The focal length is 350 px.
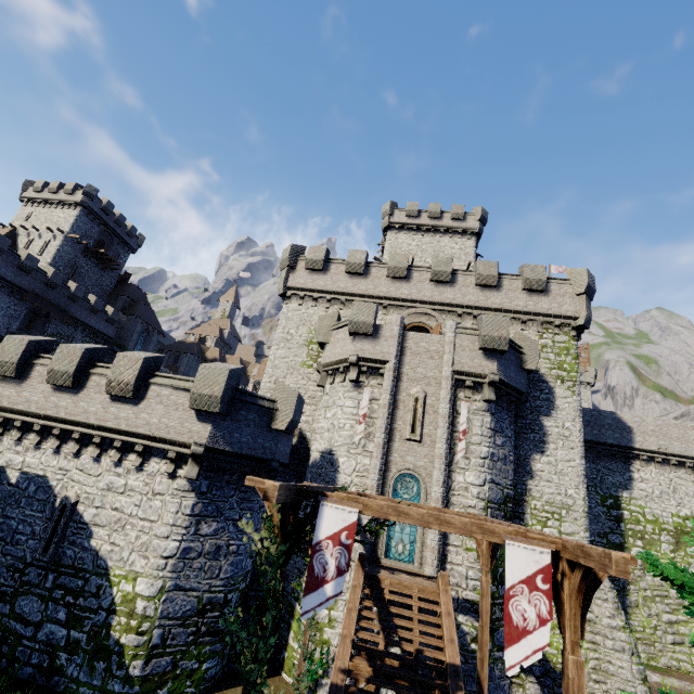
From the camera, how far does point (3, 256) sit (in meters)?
33.7

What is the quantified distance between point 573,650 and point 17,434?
2056 centimetres

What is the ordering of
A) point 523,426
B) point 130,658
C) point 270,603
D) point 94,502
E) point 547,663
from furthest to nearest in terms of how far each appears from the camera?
point 523,426 > point 547,663 > point 94,502 > point 130,658 > point 270,603

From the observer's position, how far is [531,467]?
1931 cm

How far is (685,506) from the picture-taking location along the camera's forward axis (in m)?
24.8

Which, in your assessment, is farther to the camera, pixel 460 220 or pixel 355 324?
pixel 460 220

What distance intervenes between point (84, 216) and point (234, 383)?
49.2m

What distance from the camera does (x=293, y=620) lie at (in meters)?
15.6

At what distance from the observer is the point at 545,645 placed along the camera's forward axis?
608cm

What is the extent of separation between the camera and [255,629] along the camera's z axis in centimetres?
674

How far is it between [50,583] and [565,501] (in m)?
23.3

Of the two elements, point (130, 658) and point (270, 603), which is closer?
point (270, 603)

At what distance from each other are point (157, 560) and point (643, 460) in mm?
32050

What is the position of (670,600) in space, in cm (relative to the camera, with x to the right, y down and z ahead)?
(2100, 1643, 2252)

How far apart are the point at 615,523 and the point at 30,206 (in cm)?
7428

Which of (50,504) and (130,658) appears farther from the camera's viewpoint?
(50,504)

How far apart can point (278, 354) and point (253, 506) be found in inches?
421

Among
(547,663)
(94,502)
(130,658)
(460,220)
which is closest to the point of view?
(130,658)

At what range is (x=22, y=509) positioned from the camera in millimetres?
14016

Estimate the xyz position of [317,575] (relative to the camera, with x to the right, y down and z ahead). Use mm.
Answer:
(-589, 4507, 6852)

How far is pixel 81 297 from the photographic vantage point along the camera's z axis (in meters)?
41.7

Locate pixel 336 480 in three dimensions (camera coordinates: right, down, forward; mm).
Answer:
(-506, 6573, 17031)

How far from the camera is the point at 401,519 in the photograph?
740 cm
